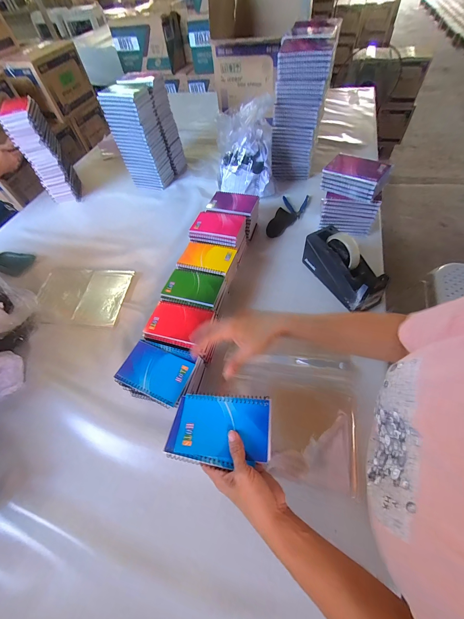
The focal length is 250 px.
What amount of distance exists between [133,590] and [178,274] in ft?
1.759

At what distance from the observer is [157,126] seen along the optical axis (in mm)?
815

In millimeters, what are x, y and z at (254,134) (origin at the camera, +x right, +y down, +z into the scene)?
(68, -518, 744)

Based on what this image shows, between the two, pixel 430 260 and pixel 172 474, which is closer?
pixel 172 474

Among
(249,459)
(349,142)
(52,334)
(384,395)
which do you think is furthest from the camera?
(349,142)

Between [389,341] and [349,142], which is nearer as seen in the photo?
[389,341]

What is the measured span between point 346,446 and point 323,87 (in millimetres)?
830

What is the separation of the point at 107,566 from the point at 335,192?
83.7 cm

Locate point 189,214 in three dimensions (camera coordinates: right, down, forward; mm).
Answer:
(-138, -306, 812)

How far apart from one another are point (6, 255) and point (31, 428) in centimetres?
54.7

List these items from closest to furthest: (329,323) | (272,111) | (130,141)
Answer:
(329,323) < (272,111) < (130,141)

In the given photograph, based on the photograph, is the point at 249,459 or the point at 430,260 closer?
the point at 249,459

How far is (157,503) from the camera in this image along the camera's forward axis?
40.7cm

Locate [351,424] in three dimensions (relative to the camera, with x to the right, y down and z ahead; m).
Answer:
(0.219, 0.211, 0.459)

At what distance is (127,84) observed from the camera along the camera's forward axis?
723mm

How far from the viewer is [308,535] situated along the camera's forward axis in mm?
296

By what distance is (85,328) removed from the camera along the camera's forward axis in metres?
0.612

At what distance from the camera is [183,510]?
0.399m

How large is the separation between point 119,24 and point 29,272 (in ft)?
6.237

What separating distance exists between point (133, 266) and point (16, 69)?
145.0 cm

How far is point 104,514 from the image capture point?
40.6 centimetres

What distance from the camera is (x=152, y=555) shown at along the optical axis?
0.374 m

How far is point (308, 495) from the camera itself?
15.20 inches
